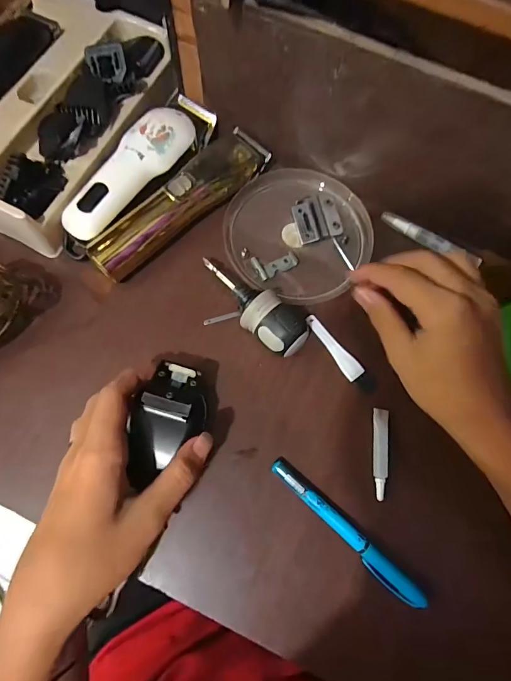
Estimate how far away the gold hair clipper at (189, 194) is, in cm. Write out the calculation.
Edges: (99, 271), (258, 142)
Real size parallel to the image plane ~ 17.8 cm
Size in the image = sqrt((258 - 99)**2 + (271 - 142)**2) = 205 px
Focal length ~ 370 px
Depth = focal length * real size / size in the image = 370 * 17.8 / 205 = 32.1 cm
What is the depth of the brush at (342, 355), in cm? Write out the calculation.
Edges: (307, 317), (371, 392)
Real size parallel to the image plane ~ 8.4 cm
Size in the image = sqrt((371 - 307)**2 + (392 - 317)**2) = 99 px
Depth = focal length * real size / size in the image = 370 * 8.4 / 99 = 31.4 cm
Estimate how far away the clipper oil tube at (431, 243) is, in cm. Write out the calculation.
Edges: (381, 217), (480, 265)
Real size parallel to the image plane ~ 10.3 cm
Size in the image = sqrt((480 - 381)**2 + (265 - 217)**2) = 110 px
Depth = focal length * real size / size in the image = 370 * 10.3 / 110 = 34.6 cm
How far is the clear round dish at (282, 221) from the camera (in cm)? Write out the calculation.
Edges: (222, 237), (374, 237)
Real size parallel to the image plane ~ 13.9 cm
Size in the image = 374 - 222 = 152 px
Depth = focal length * real size / size in the image = 370 * 13.9 / 152 = 33.8 cm
